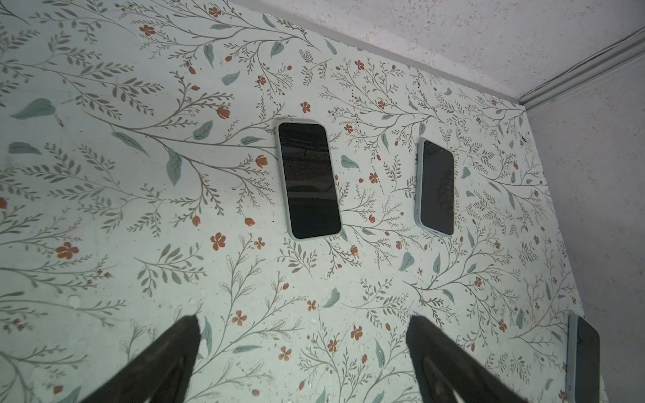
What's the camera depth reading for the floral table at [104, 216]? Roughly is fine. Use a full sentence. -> The camera's distance to the floral table at [104, 216] comes out to 9 inches.
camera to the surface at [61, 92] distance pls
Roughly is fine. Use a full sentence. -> The camera's distance to the surface at [61, 92] comes out to 9 inches.
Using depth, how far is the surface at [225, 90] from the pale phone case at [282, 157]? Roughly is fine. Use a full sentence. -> The Euclidean distance from the surface at [225, 90] to the pale phone case at [282, 157] measures 4 inches.
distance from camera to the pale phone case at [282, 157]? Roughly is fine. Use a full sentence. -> The pale phone case at [282, 157] appears at a camera distance of 11 inches.
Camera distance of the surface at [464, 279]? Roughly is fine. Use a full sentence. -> Along the camera's viewing axis, the surface at [464, 279] is 14 inches out.
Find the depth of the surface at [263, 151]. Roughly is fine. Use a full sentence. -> From the lens, the surface at [263, 151] is about 12 inches away.
